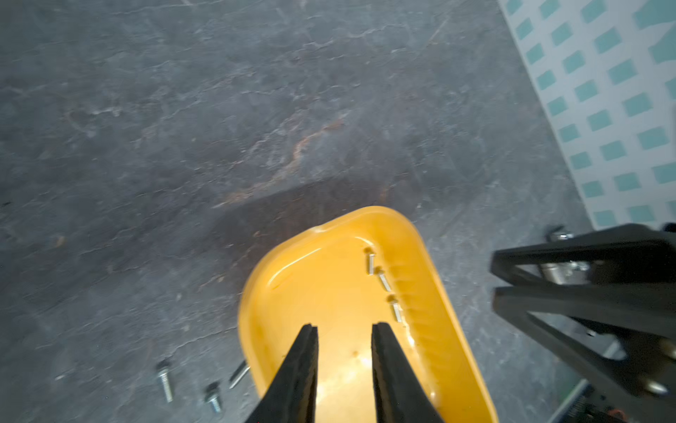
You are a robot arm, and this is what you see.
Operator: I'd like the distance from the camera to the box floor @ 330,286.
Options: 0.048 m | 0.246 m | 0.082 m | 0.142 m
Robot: 0.246 m
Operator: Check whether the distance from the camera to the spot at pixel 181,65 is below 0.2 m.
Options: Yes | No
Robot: No
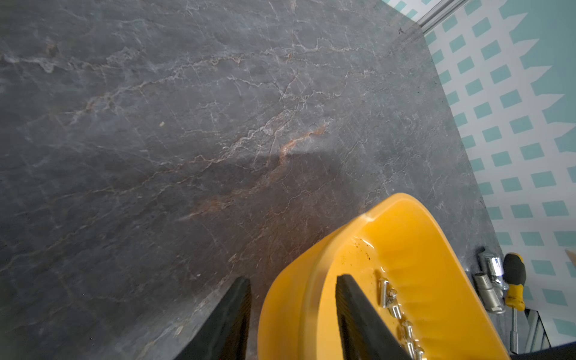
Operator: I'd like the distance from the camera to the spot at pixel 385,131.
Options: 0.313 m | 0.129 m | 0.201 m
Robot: 0.313 m
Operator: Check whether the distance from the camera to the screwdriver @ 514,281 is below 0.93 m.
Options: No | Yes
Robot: Yes
